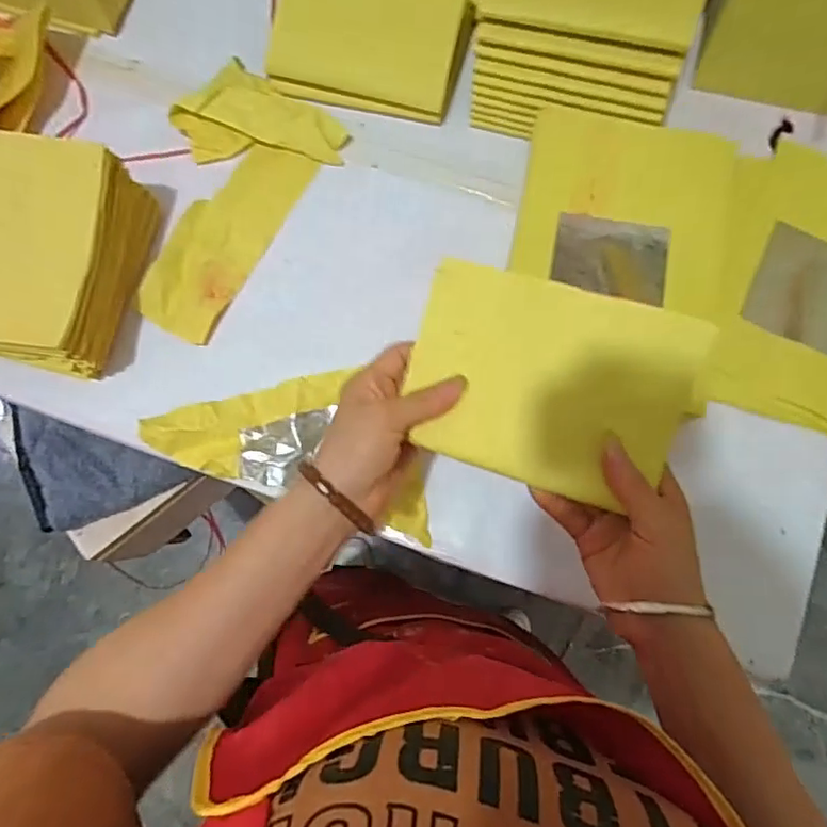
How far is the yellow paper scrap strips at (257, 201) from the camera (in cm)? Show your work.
Opposite edges: (309, 102), (146, 320)
True size ≈ 23.5 cm
Size in pixels = √((309 - 146)² + (320 - 102)²) = 272 px
Focal length ≈ 630 px
Distance = focal length · true size / size in pixels = 630 · 23.5 / 272 = 54.4 cm
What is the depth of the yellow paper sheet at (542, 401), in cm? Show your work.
Opposite edges: (418, 331), (697, 411)
True size ≈ 17.0 cm
Size in pixels = √((697 - 418)² + (411 - 331)²) = 290 px
Distance = focal length · true size / size in pixels = 630 · 17.0 / 290 = 36.9 cm
